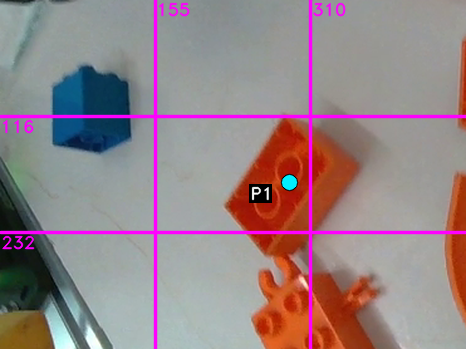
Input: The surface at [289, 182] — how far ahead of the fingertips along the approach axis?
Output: around 0.100 m
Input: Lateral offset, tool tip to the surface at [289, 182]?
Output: 0.002 m to the left
